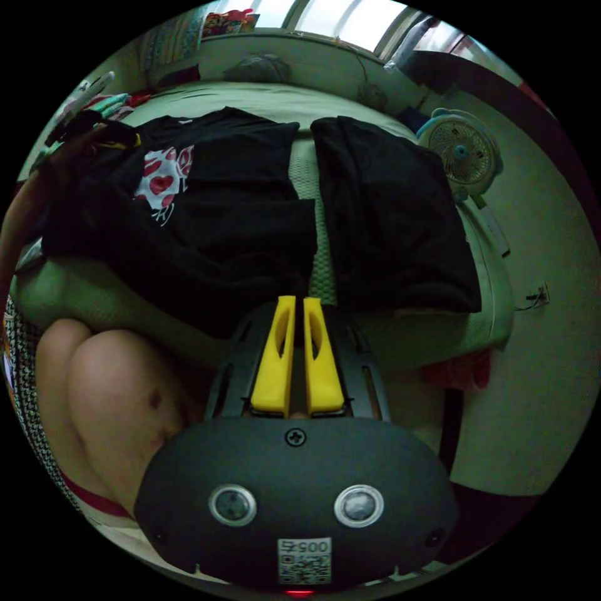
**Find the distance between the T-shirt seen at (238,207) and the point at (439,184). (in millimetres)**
about 331 mm

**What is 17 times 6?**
It's 102

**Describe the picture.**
A fisheye view shows a gripper with yellow jaws in front of a bed with black clothes laid out on it, with a person's bare knees at the left and a fan at the right.

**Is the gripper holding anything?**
No, the gripper's yellow jaws appear to be empty.

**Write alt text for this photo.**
Black clothes spread on a pale green bed, seen past a gripper with yellow jaws.

